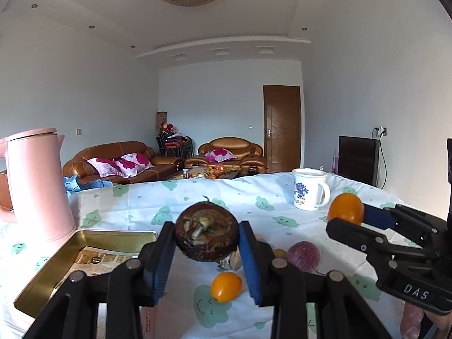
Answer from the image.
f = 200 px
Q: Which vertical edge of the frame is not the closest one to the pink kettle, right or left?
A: right
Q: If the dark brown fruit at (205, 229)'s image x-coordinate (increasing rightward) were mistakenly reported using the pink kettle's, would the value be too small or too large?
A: too small
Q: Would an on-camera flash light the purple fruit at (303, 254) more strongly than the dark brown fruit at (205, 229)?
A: no
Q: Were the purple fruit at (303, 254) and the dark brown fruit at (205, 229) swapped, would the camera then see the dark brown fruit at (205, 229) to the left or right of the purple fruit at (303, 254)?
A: right
